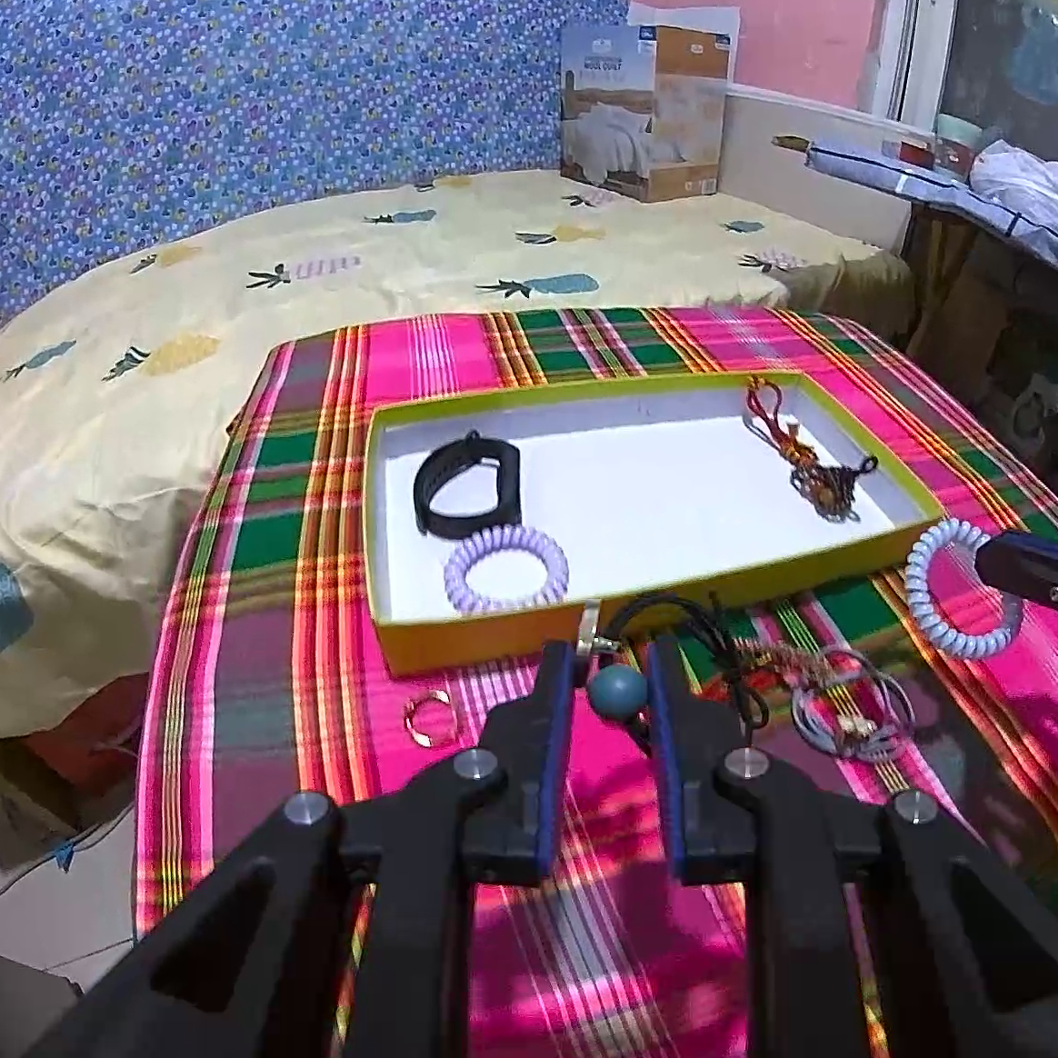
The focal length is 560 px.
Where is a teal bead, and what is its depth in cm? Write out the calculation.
Pixel: (616, 692)
Endpoints: (616, 663), (616, 723)
Apparent size = 723 - 663 = 60 px
Real size ≈ 1.3 cm
Distance from the camera = focal length · real size / apparent size = 560 · 1.3 / 60 = 12.1 cm
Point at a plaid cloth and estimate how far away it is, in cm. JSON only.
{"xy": [274, 696], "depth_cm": 18.2}
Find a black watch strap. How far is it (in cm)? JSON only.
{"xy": [455, 458], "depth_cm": 28.3}
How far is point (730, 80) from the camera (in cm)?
125.1
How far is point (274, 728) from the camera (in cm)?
17.2
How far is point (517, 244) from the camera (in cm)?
90.6
